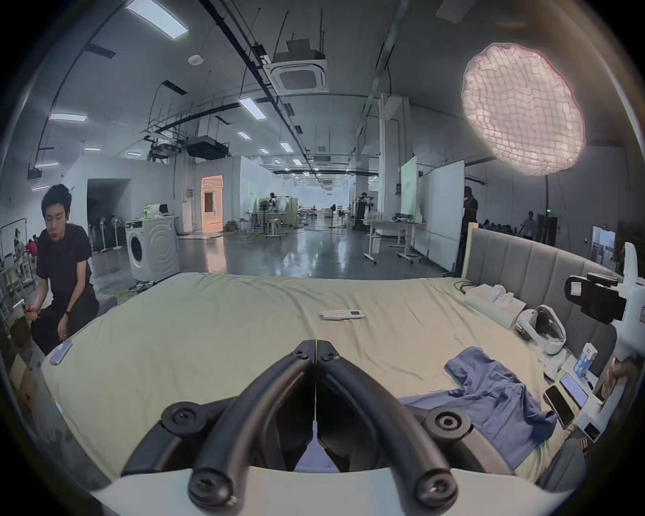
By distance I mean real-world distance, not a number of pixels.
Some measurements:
(1) How distant is pixel [449, 231] from pixel [345, 175]?
Solution: 5.07m
(2) Order pixel [345, 175] and pixel [284, 305] by distance to the camera: which is closest?
Solution: Pixel [284, 305]
(3) Range to pixel [204, 342]?
Solution: 0.49m
(4) Find the depth of pixel [405, 168].
Solution: 3.99m
(5) What distance is there between pixel [284, 305] and pixel [220, 190]?
Solution: 7.43m
(6) How far is pixel [405, 374] located from pixel [204, 342]?
Solution: 0.59m
(7) How much extra depth does pixel [449, 231] have over pixel [405, 374]?
Solution: 2.25m
(8) How far from the camera would you say pixel [220, 190] is?
Solution: 6.47m
